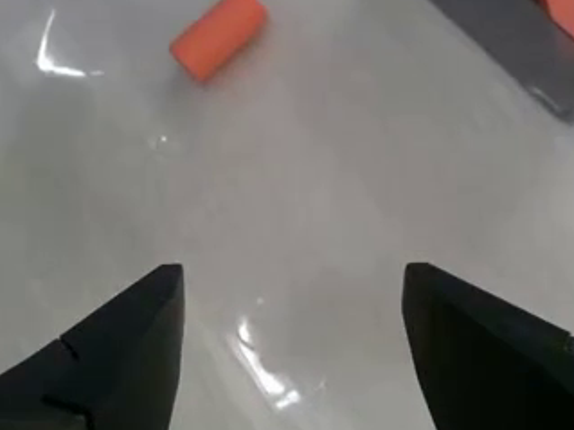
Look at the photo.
(1) If you stretched a string from the surface at (36, 49) straight to the surface at (569, 206), how long would it be in meters?
Solution: Approx. 0.357 meters.
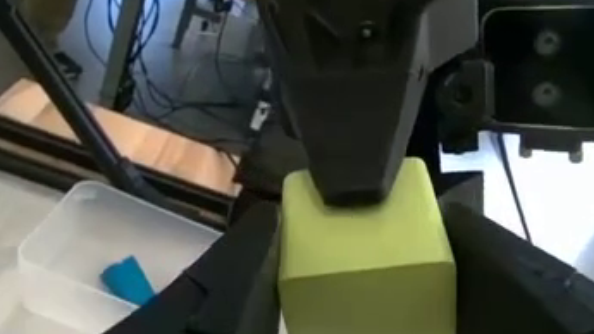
(2) If you stretched a string from the surface at (297, 9) straight to the surface at (414, 210), how long would it be in meters?
Solution: Approx. 0.071 meters.
